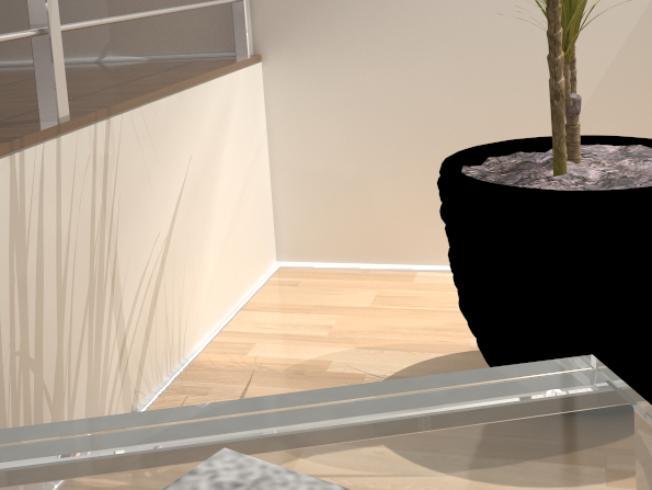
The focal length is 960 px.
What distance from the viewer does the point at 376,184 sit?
1957 millimetres

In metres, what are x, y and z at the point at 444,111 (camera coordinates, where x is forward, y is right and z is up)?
(1.88, 0.23, 0.26)

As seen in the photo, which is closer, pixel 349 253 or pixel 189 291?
pixel 189 291

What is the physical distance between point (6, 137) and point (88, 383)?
0.36 meters

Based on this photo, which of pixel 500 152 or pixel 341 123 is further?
pixel 341 123

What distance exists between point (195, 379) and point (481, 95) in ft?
2.53

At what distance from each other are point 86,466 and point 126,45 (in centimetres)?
165

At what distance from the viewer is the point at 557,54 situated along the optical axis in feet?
4.11

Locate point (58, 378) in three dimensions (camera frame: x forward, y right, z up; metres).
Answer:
(1.22, -0.33, -0.16)

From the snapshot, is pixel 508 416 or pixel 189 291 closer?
pixel 508 416

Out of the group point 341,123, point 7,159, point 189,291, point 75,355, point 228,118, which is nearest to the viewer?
point 7,159

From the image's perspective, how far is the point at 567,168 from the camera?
134 centimetres

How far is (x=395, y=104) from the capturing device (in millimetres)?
1898

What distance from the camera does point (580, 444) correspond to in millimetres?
472

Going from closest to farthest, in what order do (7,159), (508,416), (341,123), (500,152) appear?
(508,416), (7,159), (500,152), (341,123)

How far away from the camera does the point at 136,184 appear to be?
1.41 meters

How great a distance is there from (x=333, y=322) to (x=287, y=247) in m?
0.35

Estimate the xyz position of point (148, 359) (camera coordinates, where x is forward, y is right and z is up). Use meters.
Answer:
(1.47, -0.27, -0.17)

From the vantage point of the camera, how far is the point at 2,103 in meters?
1.43

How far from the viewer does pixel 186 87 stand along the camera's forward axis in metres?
1.57

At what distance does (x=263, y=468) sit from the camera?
0.27 meters

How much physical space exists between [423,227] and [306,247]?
0.25 meters

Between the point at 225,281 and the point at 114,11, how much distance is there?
66cm
